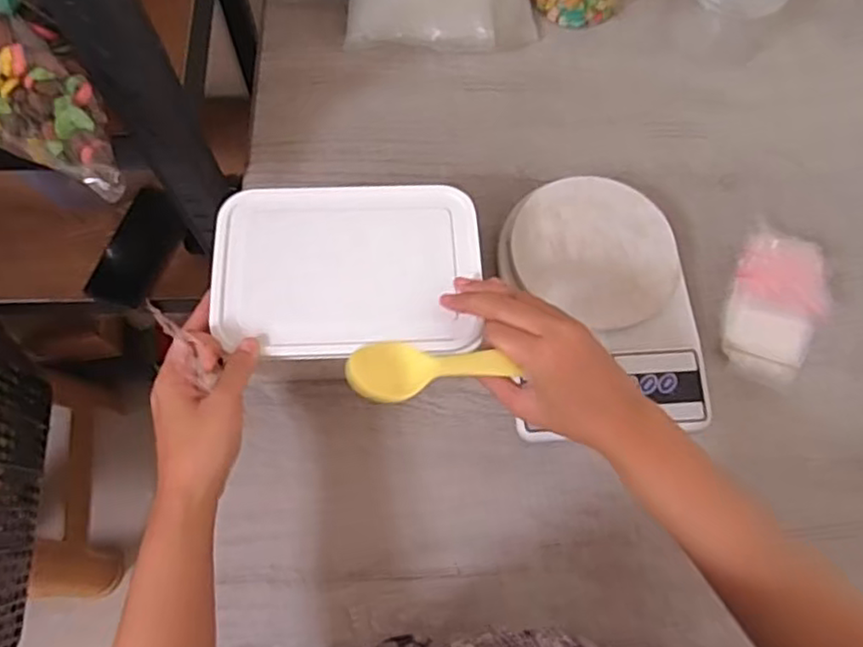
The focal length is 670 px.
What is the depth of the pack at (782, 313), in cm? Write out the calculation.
Edges: (800, 238), (754, 375)
Physical span: about 11.3 cm
Apparent span = sqrt((800 - 754)^2 + (375 - 238)^2) = 145 px
Depth = focal length * physical span / apparent span = 670 * 11.3 / 145 = 52.2 cm
